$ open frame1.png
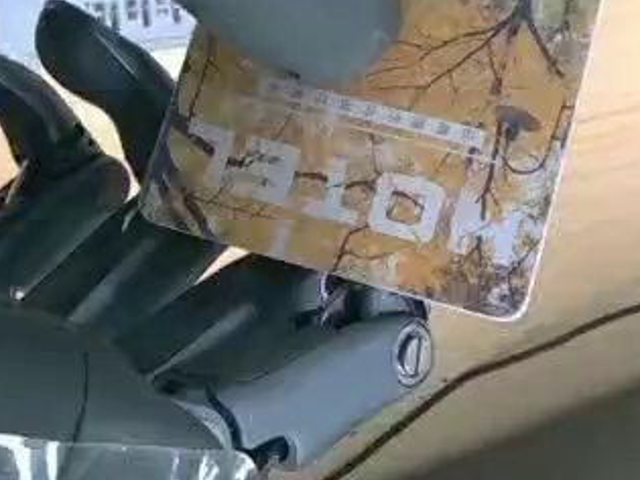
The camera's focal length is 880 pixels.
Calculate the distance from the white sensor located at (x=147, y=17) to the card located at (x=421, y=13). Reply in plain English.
I'd say 0.126 meters.

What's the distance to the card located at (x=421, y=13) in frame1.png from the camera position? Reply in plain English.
Approximately 0.118 meters.

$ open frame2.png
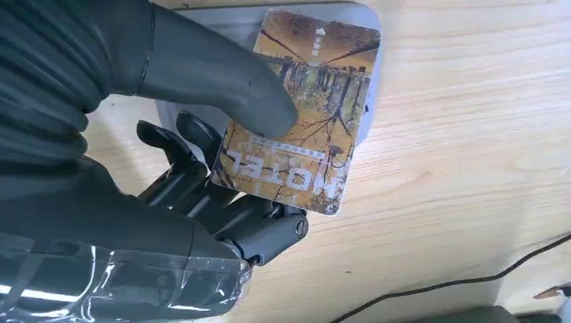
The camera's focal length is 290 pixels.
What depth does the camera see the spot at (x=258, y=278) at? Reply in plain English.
The spot at (x=258, y=278) sits about 0.276 meters away.

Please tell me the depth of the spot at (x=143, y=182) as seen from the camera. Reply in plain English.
Its depth is about 0.216 meters.

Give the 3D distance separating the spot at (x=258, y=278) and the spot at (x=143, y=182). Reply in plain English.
About 0.138 meters.

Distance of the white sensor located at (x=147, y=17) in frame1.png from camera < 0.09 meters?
No

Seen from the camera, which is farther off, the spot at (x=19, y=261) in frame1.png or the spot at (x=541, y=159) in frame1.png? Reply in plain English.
Probably the spot at (x=19, y=261) in frame1.png.

